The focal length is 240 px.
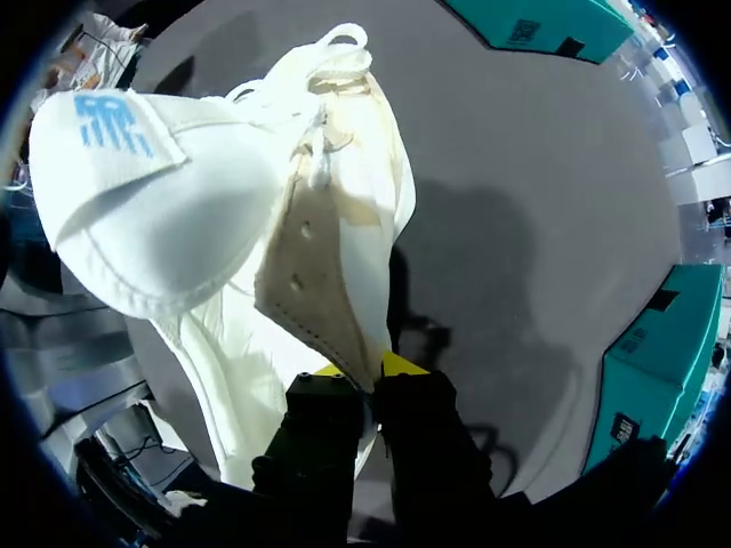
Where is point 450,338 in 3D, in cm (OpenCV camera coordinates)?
(6.7, 6.3, 18.8)

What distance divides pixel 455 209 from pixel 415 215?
0.034 m

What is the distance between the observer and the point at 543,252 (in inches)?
7.11

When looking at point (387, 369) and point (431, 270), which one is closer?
point (387, 369)

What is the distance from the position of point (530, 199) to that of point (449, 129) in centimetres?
9.7

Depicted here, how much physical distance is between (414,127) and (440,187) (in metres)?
0.061

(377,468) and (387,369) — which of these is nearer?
(387,369)

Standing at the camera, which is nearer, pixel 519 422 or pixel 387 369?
pixel 387 369

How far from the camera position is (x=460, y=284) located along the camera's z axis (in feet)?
0.615

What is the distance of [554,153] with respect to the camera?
177mm

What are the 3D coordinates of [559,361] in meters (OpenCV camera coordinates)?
(0.195, 0.102, 0.179)

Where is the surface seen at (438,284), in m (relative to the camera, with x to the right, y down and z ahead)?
(0.054, 0.018, 0.189)

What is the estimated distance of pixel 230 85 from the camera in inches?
7.92

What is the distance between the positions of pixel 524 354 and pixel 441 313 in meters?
0.099

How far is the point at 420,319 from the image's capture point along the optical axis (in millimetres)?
190

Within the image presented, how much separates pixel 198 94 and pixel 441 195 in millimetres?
343

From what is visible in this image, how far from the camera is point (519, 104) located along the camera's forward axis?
0.179 m

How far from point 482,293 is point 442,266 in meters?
0.043

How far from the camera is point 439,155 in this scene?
0.613 ft

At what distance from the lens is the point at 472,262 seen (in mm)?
186

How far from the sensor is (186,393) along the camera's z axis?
0.682ft
